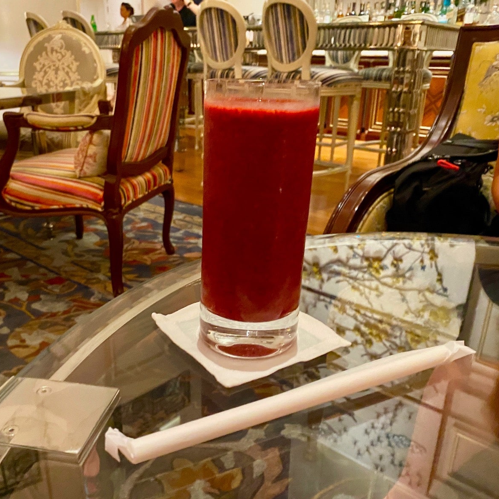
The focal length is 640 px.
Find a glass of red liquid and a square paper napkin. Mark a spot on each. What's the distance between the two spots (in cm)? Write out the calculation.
Glass of red liquid: at (255, 212), depth ≈ 34.9 cm
Square paper napkin: at (249, 367), depth ≈ 36.7 cm
Offset in the image plane ≈ 8.8 cm
Depth offset = 36.7 − 34.9 = 1.8 cm
Distance = √(offset in the image plane² + depth offset²) = √(8.8² + 1.8²) = 9.0 cm
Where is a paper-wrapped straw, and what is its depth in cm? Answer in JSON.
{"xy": [281, 404], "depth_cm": 34.1}
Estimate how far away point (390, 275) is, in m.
0.518
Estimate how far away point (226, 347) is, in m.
0.376
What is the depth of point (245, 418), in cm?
33.1
